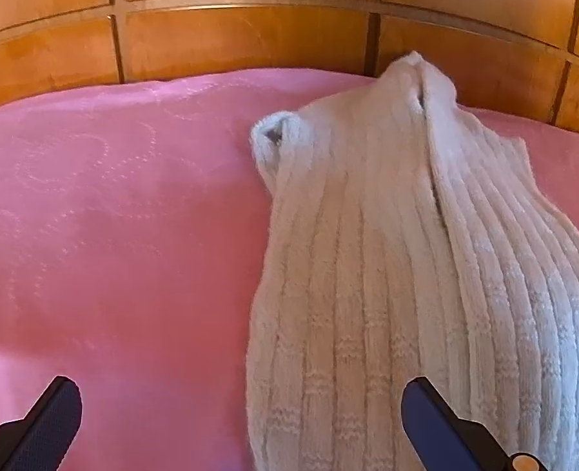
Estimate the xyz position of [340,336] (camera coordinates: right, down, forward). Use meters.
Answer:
(0.029, 0.055, 0.214)

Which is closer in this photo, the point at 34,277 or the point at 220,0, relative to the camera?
the point at 34,277

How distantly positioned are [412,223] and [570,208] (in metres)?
0.282

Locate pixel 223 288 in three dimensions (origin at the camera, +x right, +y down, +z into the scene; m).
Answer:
(-0.045, 0.036, 0.268)

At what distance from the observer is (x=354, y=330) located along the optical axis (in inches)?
8.43

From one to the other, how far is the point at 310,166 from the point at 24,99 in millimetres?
522

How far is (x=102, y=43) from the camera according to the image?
1.808 ft

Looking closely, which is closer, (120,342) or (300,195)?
(120,342)

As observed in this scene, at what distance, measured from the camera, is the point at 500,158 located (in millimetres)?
361

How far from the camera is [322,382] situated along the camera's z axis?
7.55 inches

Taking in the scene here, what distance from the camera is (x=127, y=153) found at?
1.311 ft

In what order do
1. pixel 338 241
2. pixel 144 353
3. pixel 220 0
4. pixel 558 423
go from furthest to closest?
1. pixel 220 0
2. pixel 338 241
3. pixel 144 353
4. pixel 558 423

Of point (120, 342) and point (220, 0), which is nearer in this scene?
point (120, 342)

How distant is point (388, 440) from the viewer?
163mm

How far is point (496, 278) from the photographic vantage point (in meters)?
0.204

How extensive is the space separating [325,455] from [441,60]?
65.0 centimetres

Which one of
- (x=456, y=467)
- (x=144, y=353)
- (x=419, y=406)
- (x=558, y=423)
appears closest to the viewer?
(x=456, y=467)

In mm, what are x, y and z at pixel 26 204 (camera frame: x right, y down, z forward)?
(-250, -35, 323)

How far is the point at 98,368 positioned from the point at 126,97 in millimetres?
443

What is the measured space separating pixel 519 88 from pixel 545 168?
0.269 m

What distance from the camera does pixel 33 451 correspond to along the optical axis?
0.067 metres

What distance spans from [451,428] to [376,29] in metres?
0.634

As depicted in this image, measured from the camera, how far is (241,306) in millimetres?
258
